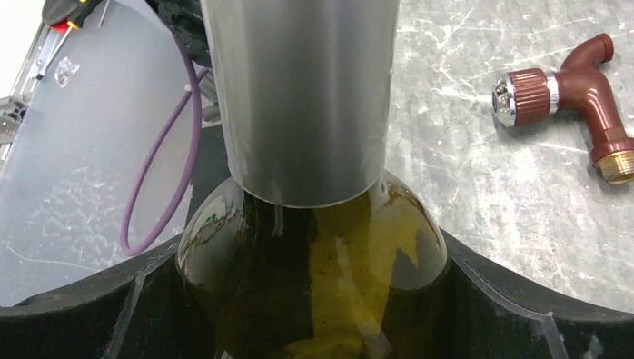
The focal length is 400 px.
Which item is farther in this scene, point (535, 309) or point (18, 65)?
point (18, 65)

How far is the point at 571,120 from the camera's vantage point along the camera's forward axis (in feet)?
0.88

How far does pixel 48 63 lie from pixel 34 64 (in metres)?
0.04

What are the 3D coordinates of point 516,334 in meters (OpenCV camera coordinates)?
(0.033, 0.026, 0.064)

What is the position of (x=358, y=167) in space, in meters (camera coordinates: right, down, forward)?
(0.007, -0.002, 0.071)

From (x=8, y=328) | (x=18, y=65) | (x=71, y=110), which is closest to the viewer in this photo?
(x=8, y=328)

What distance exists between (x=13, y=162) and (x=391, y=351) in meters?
0.69

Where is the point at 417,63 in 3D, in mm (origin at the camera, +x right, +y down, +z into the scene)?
(88, -102, 342)

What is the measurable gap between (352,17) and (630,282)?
257mm

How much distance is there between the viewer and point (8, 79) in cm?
68.2

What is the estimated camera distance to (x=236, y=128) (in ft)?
0.22

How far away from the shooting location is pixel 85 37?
2.067 ft

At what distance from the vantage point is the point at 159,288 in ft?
0.31

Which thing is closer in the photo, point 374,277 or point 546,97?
point 374,277

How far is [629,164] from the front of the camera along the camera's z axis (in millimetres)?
223

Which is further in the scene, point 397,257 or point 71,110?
point 71,110

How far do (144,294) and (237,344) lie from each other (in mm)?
23

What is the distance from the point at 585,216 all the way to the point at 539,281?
51mm

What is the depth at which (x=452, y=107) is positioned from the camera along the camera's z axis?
312 millimetres

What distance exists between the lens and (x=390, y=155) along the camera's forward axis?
1.057 ft

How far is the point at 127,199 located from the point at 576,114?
43.3 cm

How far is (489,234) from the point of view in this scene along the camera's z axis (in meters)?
0.27

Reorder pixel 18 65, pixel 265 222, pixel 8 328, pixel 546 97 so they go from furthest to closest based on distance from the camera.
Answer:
1. pixel 18 65
2. pixel 546 97
3. pixel 265 222
4. pixel 8 328
